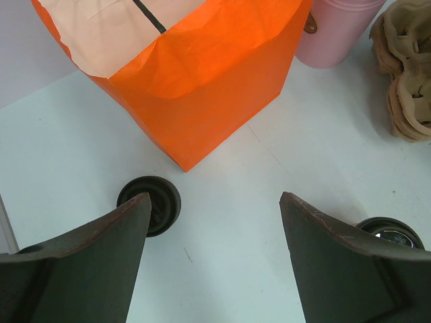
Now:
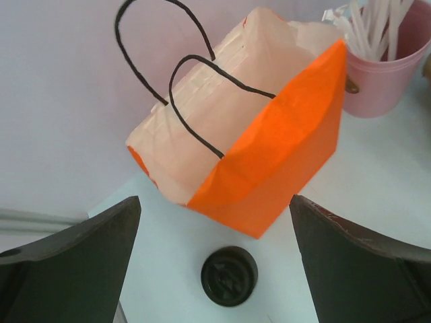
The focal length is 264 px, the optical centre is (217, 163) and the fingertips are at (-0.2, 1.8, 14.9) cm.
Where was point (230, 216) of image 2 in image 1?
[162, 122]
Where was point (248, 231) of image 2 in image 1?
[178, 157]
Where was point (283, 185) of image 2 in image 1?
[226, 106]
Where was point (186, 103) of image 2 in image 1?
out of view
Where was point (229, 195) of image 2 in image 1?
[165, 88]
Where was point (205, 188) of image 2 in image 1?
[135, 66]
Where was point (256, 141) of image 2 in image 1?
[210, 26]
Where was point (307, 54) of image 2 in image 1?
out of view
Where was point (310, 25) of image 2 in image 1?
out of view
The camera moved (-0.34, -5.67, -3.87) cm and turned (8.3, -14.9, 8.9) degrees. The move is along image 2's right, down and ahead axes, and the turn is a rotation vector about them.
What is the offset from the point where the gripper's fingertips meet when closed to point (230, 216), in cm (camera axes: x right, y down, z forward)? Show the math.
In image 1: (162, 122)
Lens distortion: small
With the camera's turn undone = (162, 122) rotated by (-8.3, 14.9, -8.9) degrees = (229, 165)
Shift in y = 165 - 216 = -51 px
Pixels from centre = 165 - 163 = 2 px
Depth = (focal length * move down - pixels from centre * move ahead) / shift = (264 * (-5.67) - 2 * (-3.87)) / (-51) = (-1496.88 - (-7.74)) / (-51) = -1489.14 / (-51) = 29.2 cm
Right of the camera = (x - centre x) * depth / focal length = (230 - 217) * 29.2 / 264 = 1.4 cm
Down from the camera = (y - centre y) * depth / focal length = (216 - 163) * 29.2 / 264 = 5.9 cm
Offset = (right, down, depth) - fingertips = (1.4, 5.9, 29.2) - (-0.2, 1.8, 14.9) = (1.6, 4.1, 14.3) cm
Between the fingers? no
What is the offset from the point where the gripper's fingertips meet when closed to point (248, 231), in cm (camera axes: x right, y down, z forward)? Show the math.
In image 1: (178, 157)
Lens distortion: small
With the camera's turn undone = (178, 157) rotated by (-8.3, 14.9, -8.9) degrees = (249, 196)
Shift in y = 196 - 231 = -35 px
Pixels from centre = 196 - 163 = 33 px
Depth = (focal length * move down - pixels from centre * move ahead) / shift = (264 * (-5.67) - 33 * (-3.87)) / (-35) = (-1496.88 - (-127.71)) / (-35) = -1369.17 / (-35) = 39.1 cm
Right of the camera = (x - centre x) * depth / focal length = (248 - 217) * 39.1 / 264 = 4.6 cm
Down from the camera = (y - centre y) * depth / focal length = (231 - 163) * 39.1 / 264 = 10.1 cm
Offset = (right, down, depth) - fingertips = (4.6, 10.1, 39.1) - (-0.2, 1.8, 14.9) = (4.8, 8.3, 24.2) cm
Between the fingers? no
